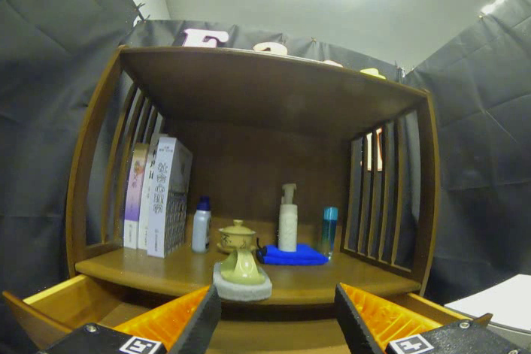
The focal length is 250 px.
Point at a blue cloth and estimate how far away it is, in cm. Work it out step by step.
Location: (304, 258)
Endpoints: (263, 254), (322, 254)
Size in pixels = 322 - 263 = 59 px
Real size ≈ 11.9 cm
Distance from the camera = focal length × real size / size in pixels = 250 × 11.9 / 59 = 50.4 cm
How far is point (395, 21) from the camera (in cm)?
145.8
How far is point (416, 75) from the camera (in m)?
1.169
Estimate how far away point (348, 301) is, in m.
0.115
